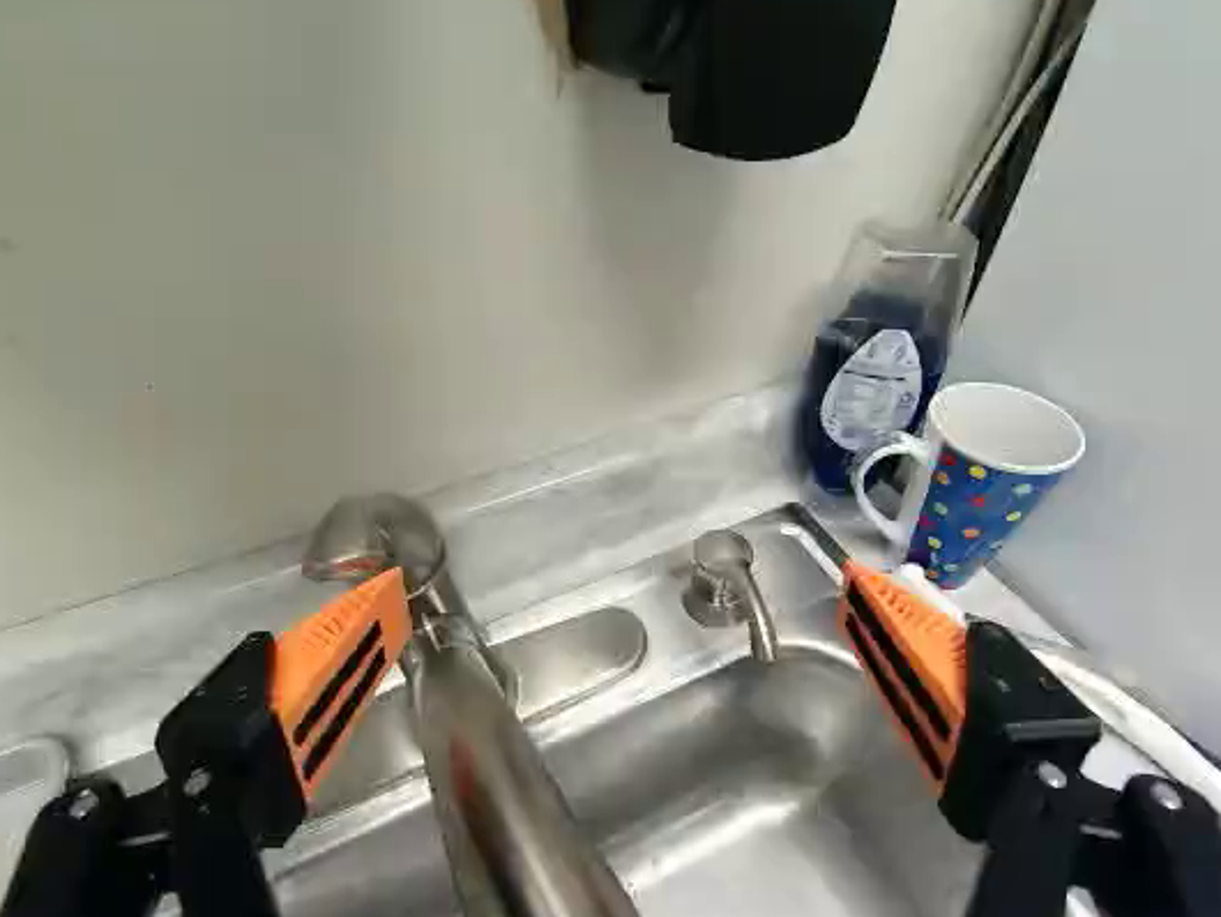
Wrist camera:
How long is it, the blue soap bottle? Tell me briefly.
Looks like 20.8 cm.
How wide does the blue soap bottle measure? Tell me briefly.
Looks like 8.6 cm.
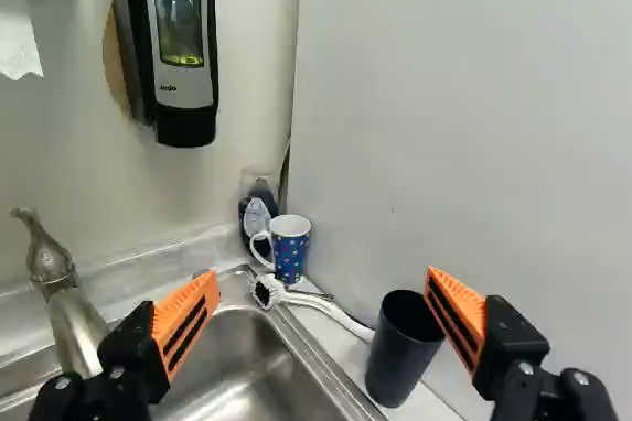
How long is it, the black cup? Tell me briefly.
Looks like 18.1 cm.
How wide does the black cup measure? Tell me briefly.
Looks like 8.0 cm.
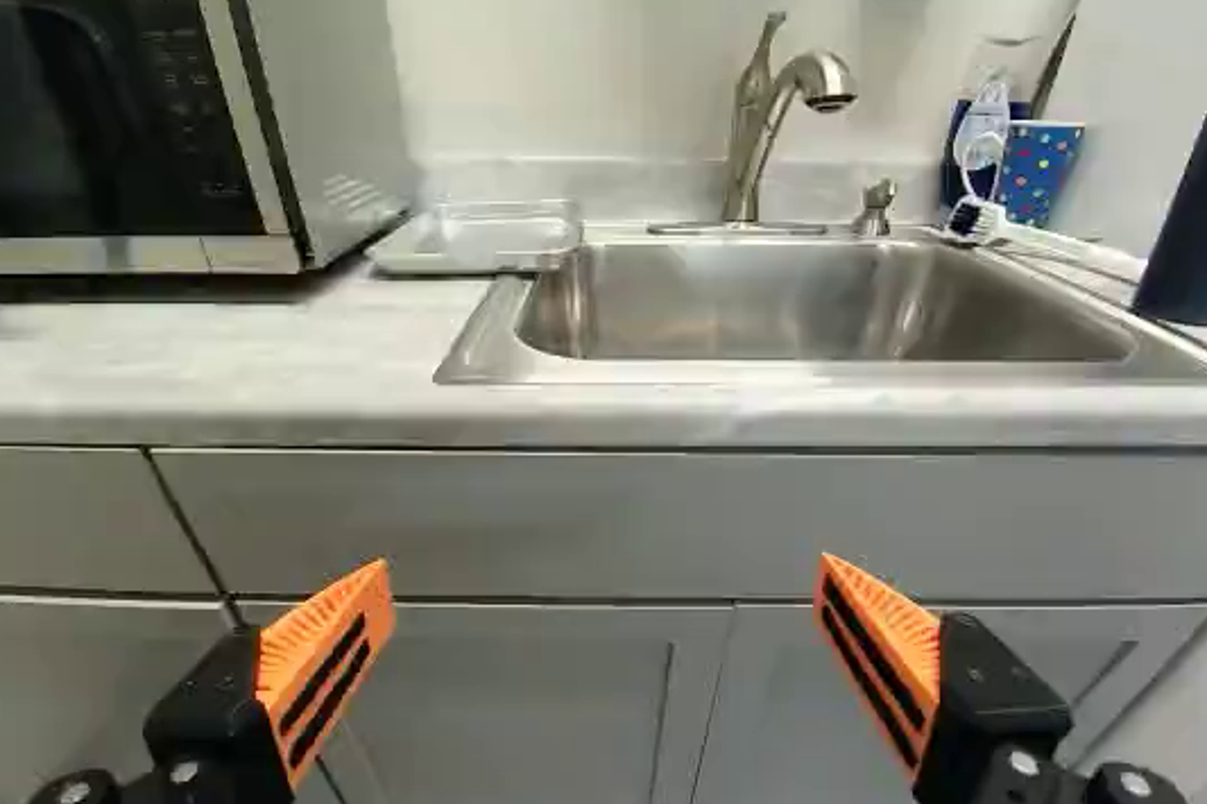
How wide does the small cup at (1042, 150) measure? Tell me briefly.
Looks like 8.1 cm.
